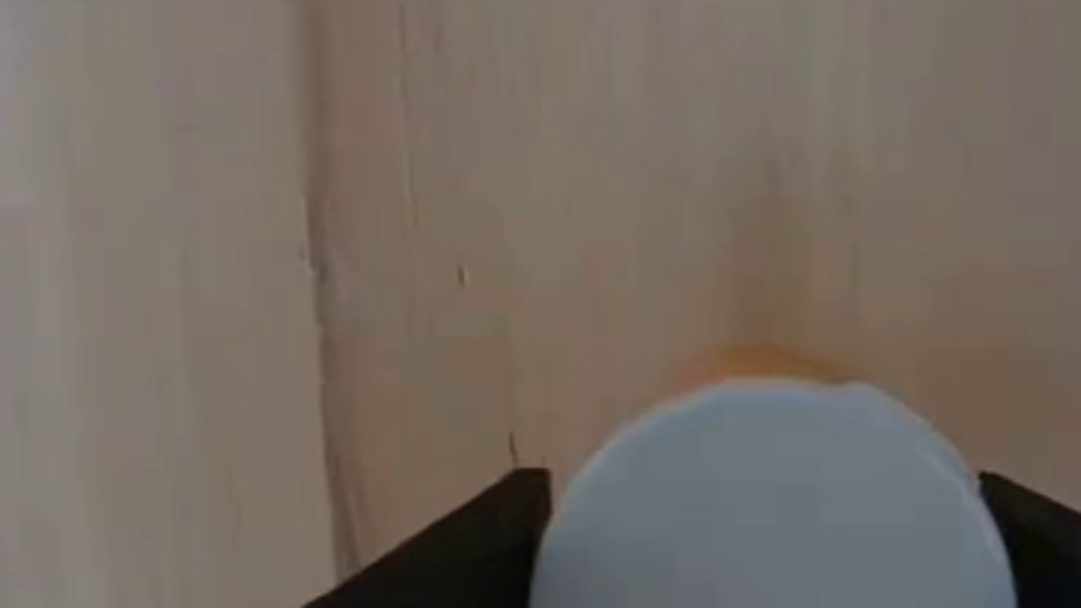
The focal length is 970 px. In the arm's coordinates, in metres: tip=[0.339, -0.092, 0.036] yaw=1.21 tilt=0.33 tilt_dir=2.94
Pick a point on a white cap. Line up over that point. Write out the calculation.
White cap: pixel (772, 591)
Spot straight below the gripper: (771, 527)
Error right in the image ~ -0.001 m
Error up in the image ~ -0.001 m
Image right, in the arm's axes = (cos(yaw), sin(yaw)) = (cos(1.21), sin(1.21)) = (0.353, 0.936)
Image up, in the arm's axes = (-sin(yaw), cos(yaw)) = (-0.936, 0.353)
Move = error right * image right + error up * image up = -0.001 * (0.353, 0.936) + (-0.001) * (-0.936, 0.353) = (0.001, -0.001) m
Target = tip + move = (0.339, -0.092) + (0.001, -0.001) = (0.340, -0.093) m
Length of the move = sqrt(0.001**2 + (-0.001)**2) = 0.001 m
Lined up before moving (within 0.02 m)? 0.001 < 0.02, so yes
